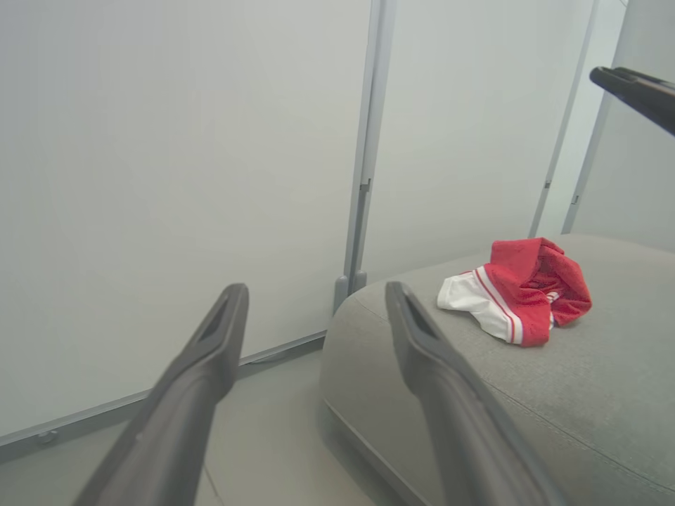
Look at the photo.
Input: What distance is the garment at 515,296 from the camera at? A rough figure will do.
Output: 20 in
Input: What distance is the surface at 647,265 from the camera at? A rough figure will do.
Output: 31 in
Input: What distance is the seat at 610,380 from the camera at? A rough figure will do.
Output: 16 in
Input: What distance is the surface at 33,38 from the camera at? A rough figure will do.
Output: 16 in
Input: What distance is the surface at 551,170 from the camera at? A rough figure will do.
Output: 61 in
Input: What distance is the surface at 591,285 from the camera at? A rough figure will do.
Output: 25 in
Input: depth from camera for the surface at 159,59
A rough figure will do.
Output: 20 in
